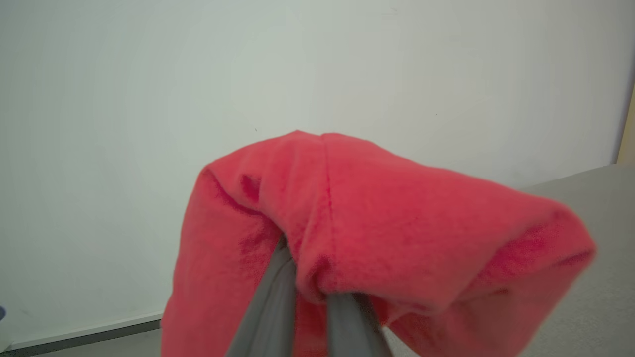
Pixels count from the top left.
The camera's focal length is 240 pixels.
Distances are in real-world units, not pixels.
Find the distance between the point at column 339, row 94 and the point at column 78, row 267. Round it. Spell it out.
ninety-five centimetres
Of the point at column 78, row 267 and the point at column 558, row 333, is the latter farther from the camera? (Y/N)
N
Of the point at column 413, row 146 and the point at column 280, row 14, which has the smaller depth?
the point at column 280, row 14
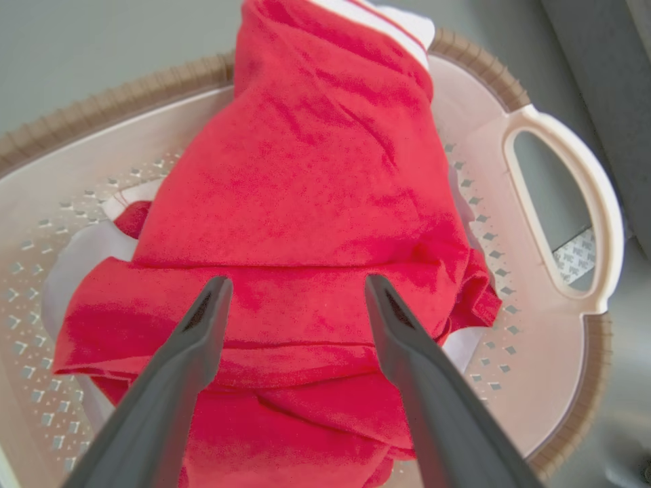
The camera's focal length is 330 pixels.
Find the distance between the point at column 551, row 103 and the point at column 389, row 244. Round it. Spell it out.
thirty-four centimetres
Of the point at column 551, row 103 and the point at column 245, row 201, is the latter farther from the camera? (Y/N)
N
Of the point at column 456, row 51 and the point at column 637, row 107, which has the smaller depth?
the point at column 456, row 51
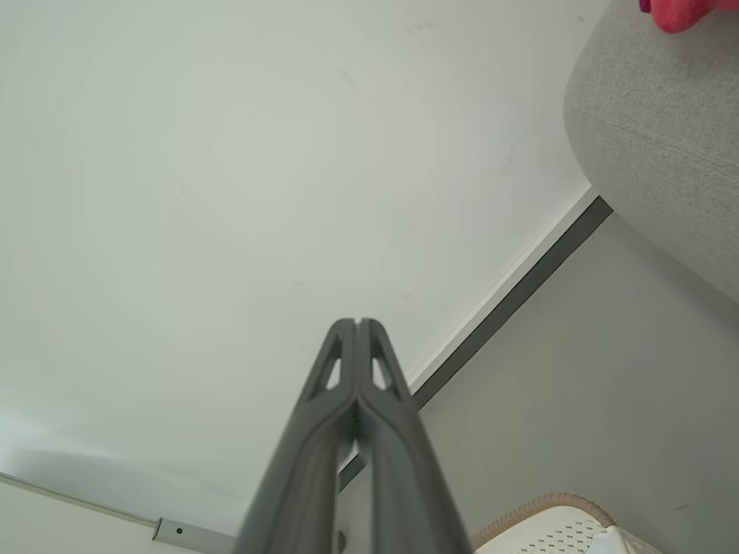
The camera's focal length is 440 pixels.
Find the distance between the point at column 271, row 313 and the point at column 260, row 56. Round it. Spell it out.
forty-one centimetres
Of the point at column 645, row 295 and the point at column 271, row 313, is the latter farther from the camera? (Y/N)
Y
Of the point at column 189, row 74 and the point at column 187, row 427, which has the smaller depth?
the point at column 189, row 74
